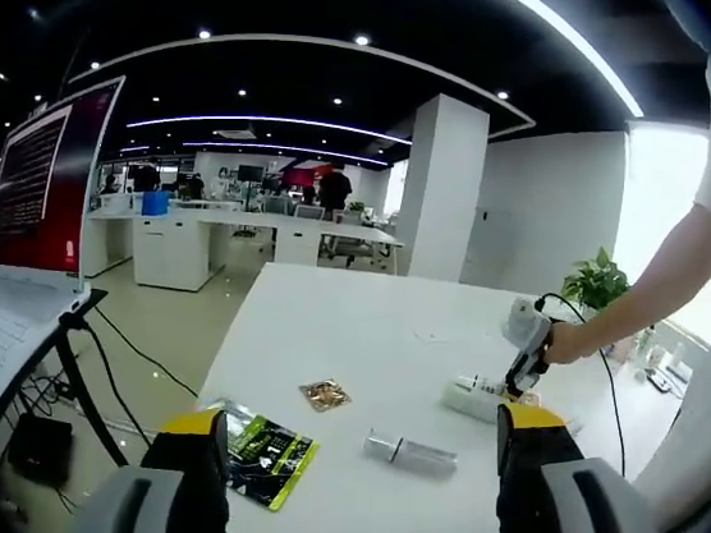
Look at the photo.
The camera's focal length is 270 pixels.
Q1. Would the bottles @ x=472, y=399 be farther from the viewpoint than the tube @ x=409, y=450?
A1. yes

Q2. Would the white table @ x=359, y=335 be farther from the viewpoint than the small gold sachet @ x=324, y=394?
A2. yes

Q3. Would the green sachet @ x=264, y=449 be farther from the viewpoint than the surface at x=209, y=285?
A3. no

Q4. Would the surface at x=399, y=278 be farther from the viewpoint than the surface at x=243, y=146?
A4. no

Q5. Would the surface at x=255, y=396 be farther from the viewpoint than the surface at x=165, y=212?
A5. no

